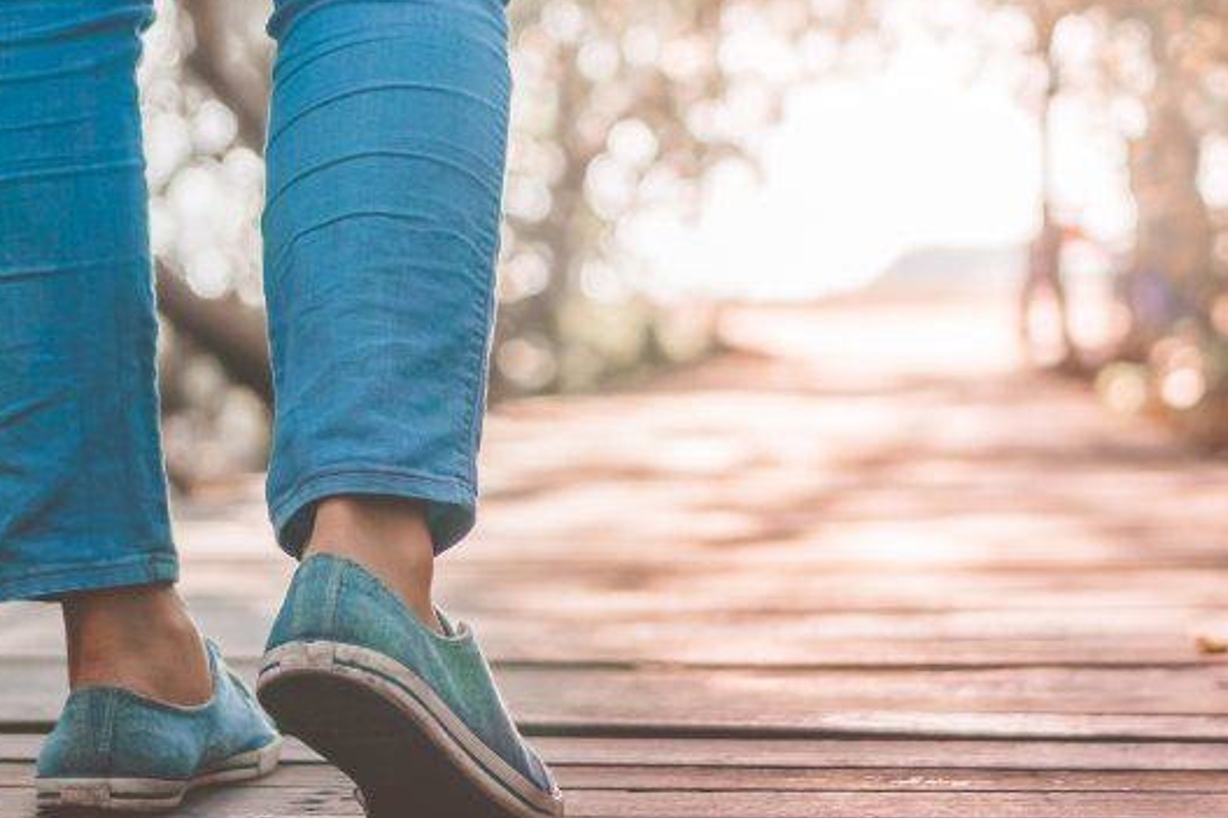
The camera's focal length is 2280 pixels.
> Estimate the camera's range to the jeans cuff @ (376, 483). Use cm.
141.3 centimeters
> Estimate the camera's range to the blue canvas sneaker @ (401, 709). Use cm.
136.7 centimeters
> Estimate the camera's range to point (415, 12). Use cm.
150.9 centimeters
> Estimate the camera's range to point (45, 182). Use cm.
155.2 centimeters
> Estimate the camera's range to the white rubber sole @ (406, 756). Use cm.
138.8 centimeters
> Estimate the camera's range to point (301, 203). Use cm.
148.7 centimeters
